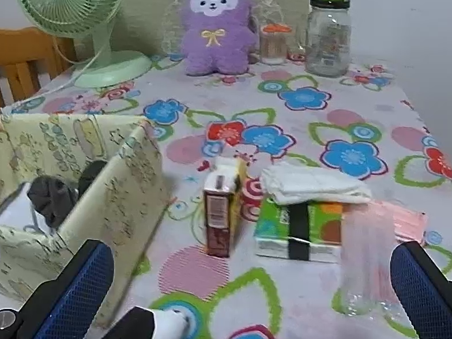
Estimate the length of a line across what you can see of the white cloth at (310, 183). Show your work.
True size ≈ 9.2 cm
Edges: (260, 183), (365, 183)
Size in pixels = 365 - 260 = 105 px
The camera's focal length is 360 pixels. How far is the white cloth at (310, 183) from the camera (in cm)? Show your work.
Distance = focal length × true size / size in pixels = 360 × 9.2 / 105 = 31.5 cm
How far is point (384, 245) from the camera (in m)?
0.264
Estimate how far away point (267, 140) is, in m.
0.441
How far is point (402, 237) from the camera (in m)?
0.290
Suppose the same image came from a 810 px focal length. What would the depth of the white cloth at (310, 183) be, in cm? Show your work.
Distance = focal length × true size / size in pixels = 810 × 9.2 / 105 = 71.0 cm
